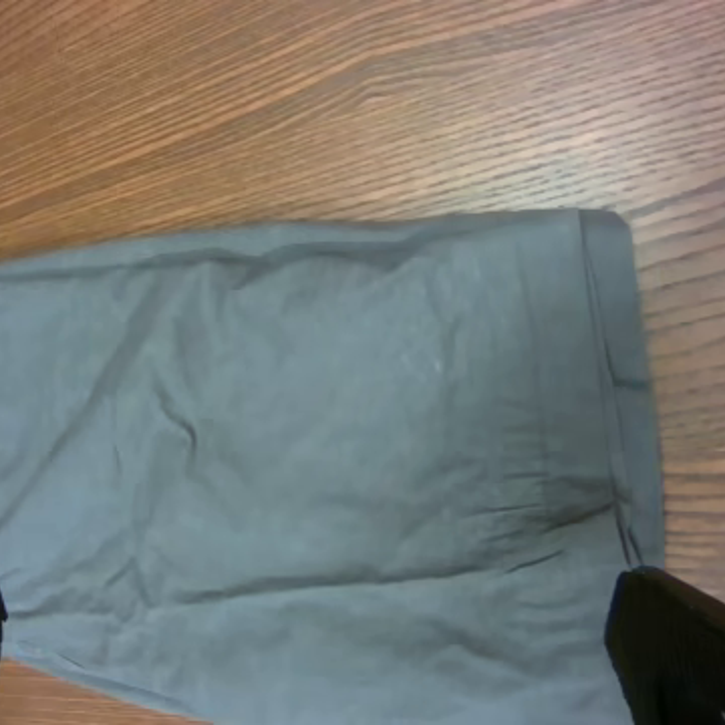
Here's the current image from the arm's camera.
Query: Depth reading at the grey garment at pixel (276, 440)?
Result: 36.0 centimeters from the camera.
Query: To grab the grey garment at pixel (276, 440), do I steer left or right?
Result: Hmm, left.
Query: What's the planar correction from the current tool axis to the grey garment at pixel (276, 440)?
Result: Move 1.7 centimeters left and 11.8 centimeters down.
